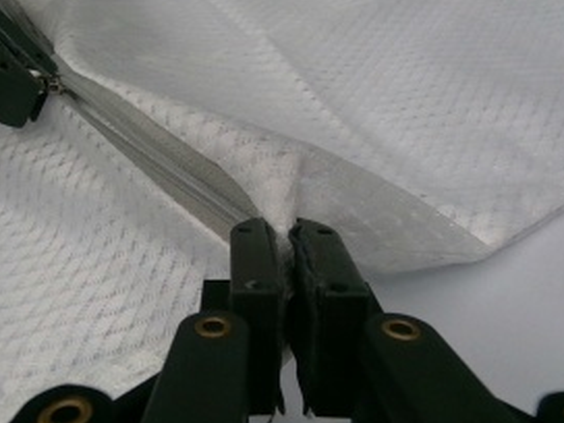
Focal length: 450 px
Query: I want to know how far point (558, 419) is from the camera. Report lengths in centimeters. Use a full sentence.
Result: Point (558, 419) appears at a camera distance of 5.7 centimeters.
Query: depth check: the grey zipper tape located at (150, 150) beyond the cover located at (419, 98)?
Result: nope
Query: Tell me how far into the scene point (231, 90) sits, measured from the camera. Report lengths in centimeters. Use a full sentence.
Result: Relative to the camera, point (231, 90) sits at a depth of 21.2 centimeters.
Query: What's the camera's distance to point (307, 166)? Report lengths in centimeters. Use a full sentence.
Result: The z-distance from the camera to point (307, 166) is 12.8 centimeters.
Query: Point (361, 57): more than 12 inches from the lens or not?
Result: nope
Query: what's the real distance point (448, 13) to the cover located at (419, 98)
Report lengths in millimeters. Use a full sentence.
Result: Between point (448, 13) and the cover located at (419, 98), the distance is 75 millimeters.
